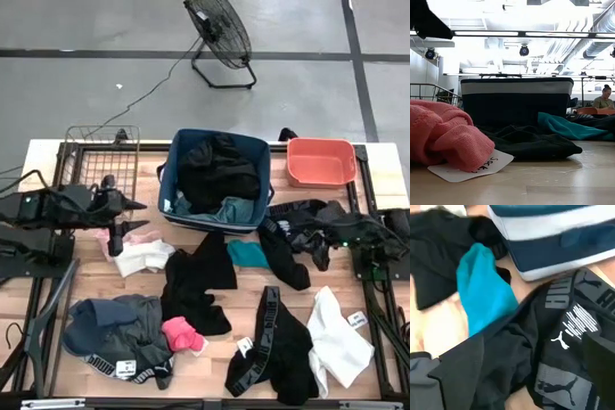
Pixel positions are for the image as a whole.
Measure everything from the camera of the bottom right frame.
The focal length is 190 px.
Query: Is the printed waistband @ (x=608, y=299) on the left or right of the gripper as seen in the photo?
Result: right
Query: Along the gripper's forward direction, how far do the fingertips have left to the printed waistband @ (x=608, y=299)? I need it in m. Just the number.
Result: 0.120
